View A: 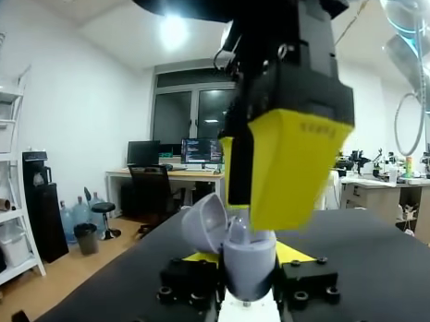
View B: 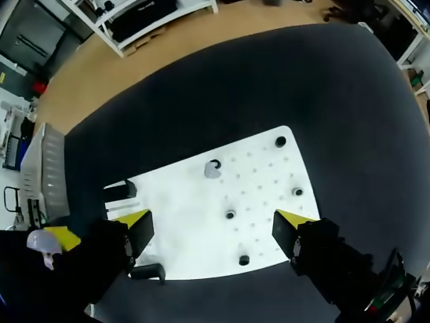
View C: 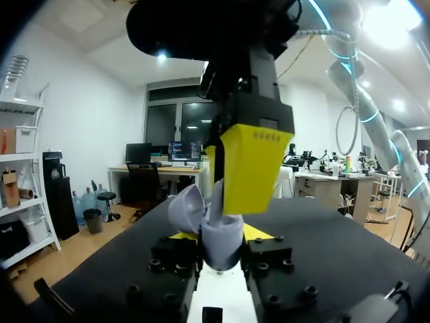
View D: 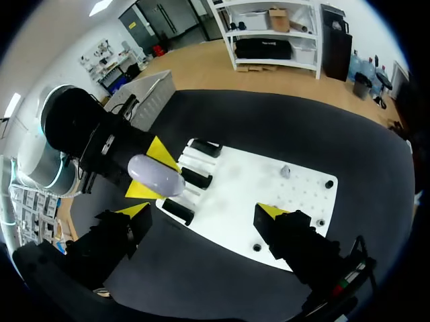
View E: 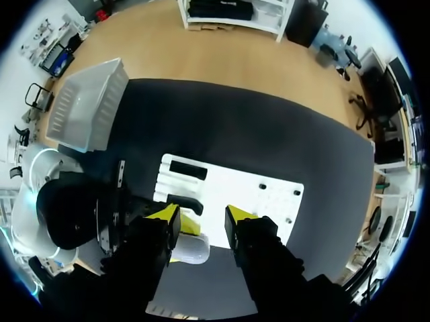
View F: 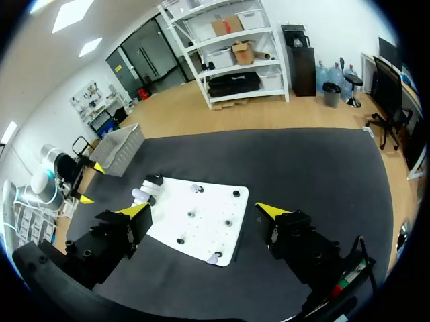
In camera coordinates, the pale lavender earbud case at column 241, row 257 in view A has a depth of 0.07 m.
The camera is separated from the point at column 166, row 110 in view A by 3.36 m.
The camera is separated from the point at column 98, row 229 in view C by 1.37 m.
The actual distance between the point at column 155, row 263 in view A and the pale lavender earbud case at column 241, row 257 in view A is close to 0.31 m.
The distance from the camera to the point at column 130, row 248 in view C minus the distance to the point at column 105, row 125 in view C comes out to -1.94 m.
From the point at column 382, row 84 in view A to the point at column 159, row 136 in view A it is 4.04 m.
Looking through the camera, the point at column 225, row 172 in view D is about 0.24 m away.
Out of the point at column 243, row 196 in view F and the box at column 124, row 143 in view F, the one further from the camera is the box at column 124, row 143 in view F.
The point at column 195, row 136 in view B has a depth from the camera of 0.22 m.
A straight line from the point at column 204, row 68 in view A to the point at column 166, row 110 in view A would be 0.99 m long.
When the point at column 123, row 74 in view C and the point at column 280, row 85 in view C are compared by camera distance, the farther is the point at column 280, row 85 in view C.
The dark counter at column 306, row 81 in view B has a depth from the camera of 0.19 m.
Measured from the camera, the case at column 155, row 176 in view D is 0.11 m away.
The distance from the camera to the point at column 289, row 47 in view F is 1.20 m.
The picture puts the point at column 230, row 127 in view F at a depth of 1.66 m.
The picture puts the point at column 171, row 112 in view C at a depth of 3.15 m.
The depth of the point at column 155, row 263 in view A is 0.31 m.
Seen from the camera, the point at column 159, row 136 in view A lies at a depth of 3.40 m.
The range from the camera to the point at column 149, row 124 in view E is 0.29 m.
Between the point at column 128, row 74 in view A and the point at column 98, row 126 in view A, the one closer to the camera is the point at column 98, row 126 in view A.
